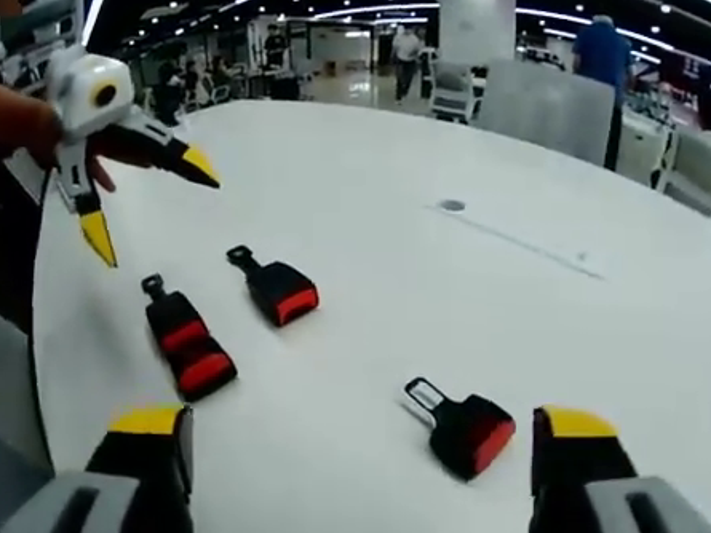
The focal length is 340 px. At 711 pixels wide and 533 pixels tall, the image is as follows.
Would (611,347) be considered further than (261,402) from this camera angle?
Yes

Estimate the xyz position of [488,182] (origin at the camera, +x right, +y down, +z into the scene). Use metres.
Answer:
(0.255, -0.160, 0.599)

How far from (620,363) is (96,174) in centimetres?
58.3

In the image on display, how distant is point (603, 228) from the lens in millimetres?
467

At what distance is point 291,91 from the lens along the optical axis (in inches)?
204.21

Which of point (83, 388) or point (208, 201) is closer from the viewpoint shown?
point (83, 388)

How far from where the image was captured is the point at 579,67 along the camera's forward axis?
1.85 meters

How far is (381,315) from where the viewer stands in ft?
1.06

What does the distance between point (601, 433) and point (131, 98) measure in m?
0.38

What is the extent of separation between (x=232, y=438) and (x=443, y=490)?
0.507 ft

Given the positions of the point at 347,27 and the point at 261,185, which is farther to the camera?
the point at 347,27

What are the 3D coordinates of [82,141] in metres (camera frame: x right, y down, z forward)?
(-0.243, -0.112, 0.211)

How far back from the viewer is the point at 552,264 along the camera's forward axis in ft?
1.27

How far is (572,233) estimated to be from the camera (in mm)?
450

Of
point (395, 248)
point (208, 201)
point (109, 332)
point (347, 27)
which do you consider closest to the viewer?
point (109, 332)

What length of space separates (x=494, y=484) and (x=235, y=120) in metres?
1.36

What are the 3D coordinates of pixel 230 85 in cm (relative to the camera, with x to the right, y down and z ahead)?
(-217.1, -317.9, 500.6)

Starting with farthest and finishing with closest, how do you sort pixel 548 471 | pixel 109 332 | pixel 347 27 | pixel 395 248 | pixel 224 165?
pixel 347 27
pixel 224 165
pixel 395 248
pixel 109 332
pixel 548 471

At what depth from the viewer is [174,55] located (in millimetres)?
4831

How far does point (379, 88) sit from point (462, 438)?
621.4 cm

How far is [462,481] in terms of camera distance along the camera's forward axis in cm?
18.7

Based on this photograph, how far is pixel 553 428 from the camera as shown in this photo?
0.08 metres

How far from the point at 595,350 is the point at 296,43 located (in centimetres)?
683.6
